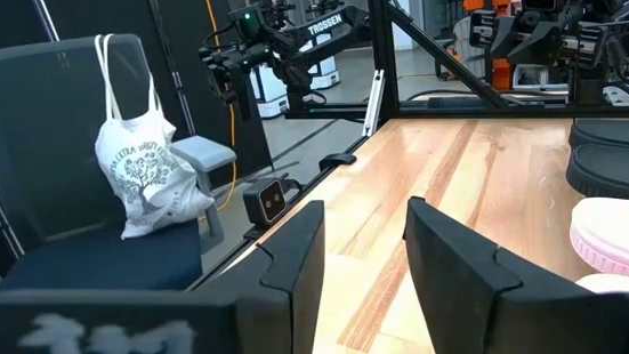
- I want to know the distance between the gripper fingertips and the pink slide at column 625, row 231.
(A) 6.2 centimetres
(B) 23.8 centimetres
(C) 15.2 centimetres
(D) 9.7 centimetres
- B
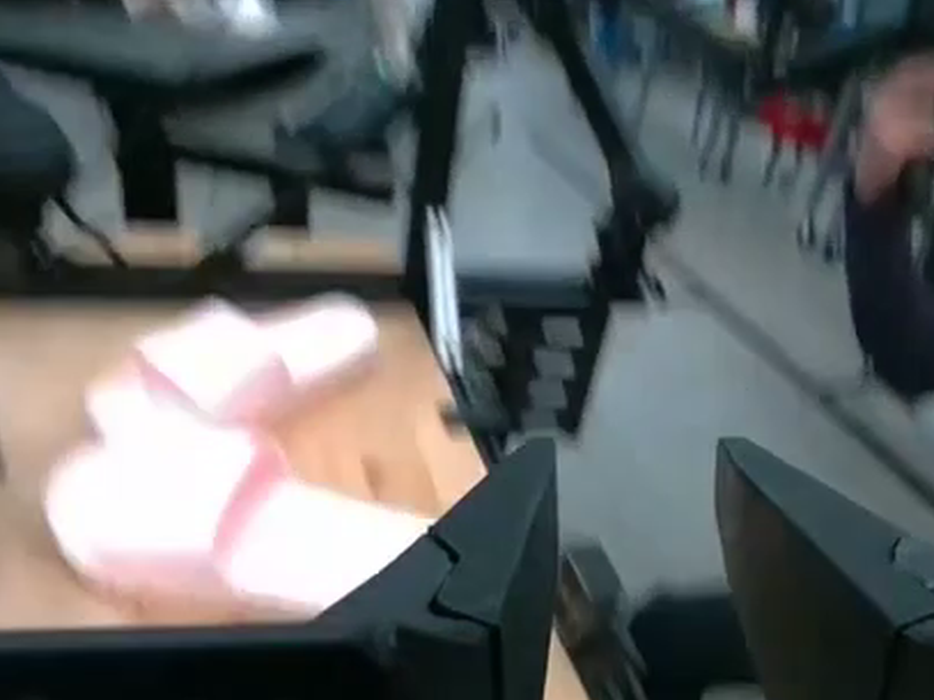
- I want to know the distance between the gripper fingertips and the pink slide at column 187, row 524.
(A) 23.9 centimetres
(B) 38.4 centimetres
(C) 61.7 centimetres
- B
